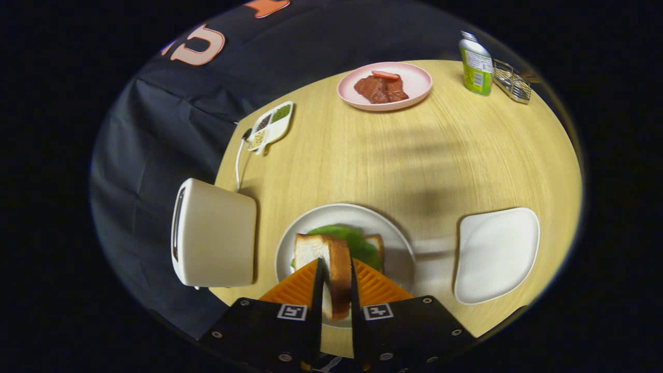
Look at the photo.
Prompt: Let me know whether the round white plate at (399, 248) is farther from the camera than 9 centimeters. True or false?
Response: True.

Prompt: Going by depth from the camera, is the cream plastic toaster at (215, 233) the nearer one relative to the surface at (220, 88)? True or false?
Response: True.

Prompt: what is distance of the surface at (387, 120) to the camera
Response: That's 27.0 centimeters.

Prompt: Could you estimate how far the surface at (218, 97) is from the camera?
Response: 61.6 centimeters from the camera.

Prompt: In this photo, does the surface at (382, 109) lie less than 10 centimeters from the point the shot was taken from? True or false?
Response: False.

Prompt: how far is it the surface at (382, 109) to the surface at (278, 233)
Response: I'd say 32.0 centimeters.

